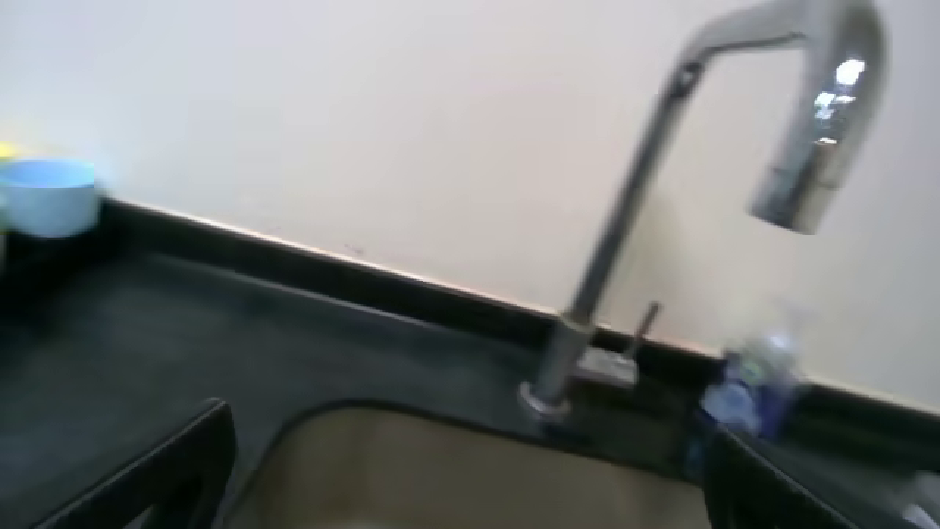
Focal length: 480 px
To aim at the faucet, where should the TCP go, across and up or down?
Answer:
155 mm right, then 71 mm up
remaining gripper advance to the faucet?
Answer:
Approx. 168 mm
